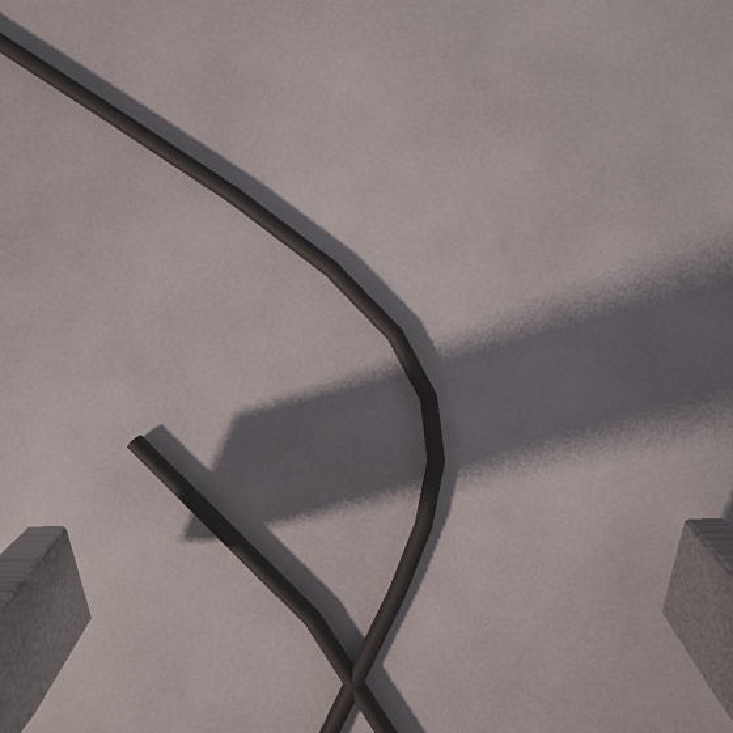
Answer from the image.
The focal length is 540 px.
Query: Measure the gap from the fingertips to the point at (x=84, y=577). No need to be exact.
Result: Estimated at 7 cm.
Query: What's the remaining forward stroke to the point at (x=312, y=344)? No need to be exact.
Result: About 3 cm.
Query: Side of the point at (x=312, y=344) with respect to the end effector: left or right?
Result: My answer: left.
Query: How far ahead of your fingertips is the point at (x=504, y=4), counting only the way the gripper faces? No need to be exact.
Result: Roughly 6 cm.
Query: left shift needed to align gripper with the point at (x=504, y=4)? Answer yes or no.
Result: No.
